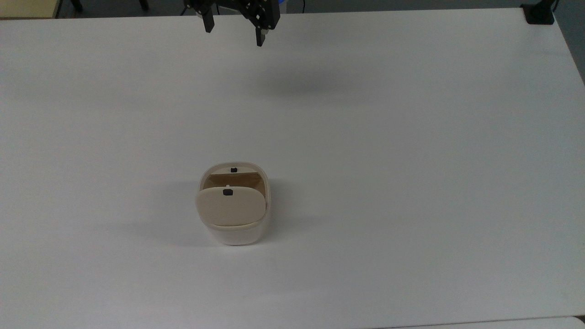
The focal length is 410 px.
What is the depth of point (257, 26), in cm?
62.2
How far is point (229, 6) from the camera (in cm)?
60.8
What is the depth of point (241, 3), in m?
0.588
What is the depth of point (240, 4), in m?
0.590
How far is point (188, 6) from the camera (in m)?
0.632
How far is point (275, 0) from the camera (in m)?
0.593
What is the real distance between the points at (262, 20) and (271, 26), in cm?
1.9
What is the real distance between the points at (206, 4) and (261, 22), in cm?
8.5
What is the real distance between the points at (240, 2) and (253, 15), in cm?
2.9
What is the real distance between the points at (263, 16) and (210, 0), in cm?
8.2
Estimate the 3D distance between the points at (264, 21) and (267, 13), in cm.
2.2
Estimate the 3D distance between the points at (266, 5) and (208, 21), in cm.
12.4
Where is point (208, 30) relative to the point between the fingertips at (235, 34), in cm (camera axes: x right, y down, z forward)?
-4.3, -0.6, -0.3
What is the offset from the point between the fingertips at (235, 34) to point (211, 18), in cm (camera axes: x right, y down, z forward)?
-3.7, -2.5, -0.9
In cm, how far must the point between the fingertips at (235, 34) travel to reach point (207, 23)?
4.6
